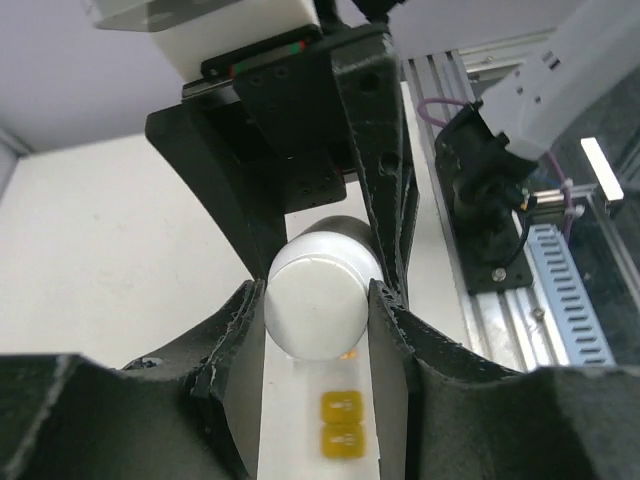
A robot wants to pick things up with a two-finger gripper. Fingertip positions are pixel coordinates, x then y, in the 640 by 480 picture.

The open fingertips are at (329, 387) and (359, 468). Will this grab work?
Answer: Yes

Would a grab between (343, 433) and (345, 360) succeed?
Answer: No

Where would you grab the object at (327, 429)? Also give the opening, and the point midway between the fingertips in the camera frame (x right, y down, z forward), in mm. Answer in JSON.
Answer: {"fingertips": [[314, 425], [377, 423]], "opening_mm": 62, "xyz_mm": [25, 178, 385]}

